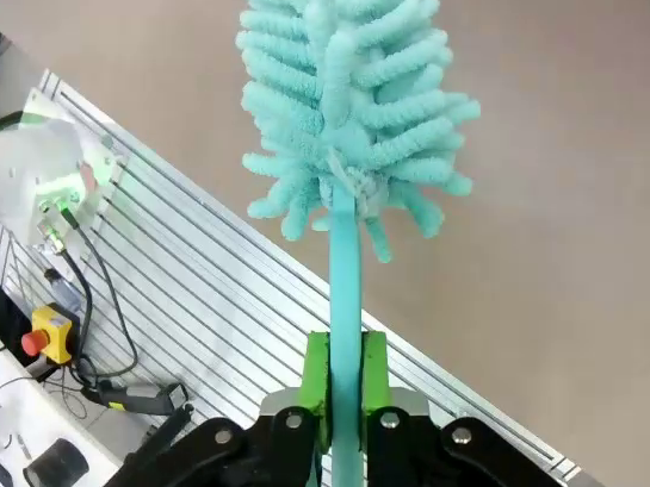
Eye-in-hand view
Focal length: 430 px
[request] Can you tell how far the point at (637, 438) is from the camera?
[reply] ~33.5 cm
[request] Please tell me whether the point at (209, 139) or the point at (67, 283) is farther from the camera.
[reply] The point at (67, 283)
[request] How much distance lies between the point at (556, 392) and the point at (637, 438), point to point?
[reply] ~13.1 cm
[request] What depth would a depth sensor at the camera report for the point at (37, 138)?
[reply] ~50.1 cm
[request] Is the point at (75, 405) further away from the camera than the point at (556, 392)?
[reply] Yes
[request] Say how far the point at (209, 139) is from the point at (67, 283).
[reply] ~45.1 cm
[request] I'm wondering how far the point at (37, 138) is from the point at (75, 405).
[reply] ~46.1 cm
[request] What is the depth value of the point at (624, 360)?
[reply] ~32.3 cm
